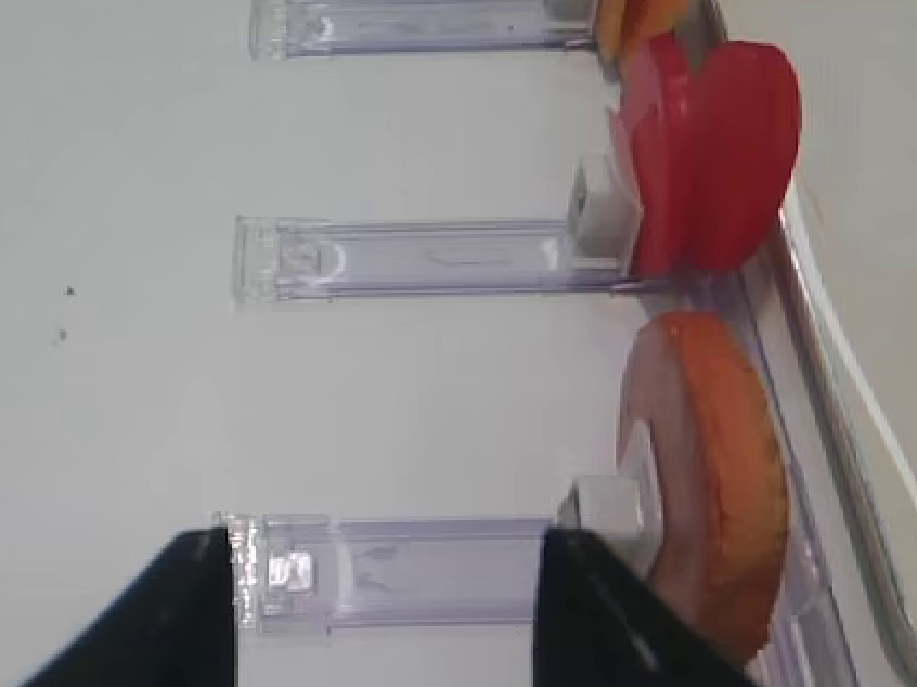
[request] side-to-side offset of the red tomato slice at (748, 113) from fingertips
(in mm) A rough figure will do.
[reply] 118 mm right
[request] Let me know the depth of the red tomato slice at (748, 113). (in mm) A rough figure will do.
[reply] 336 mm
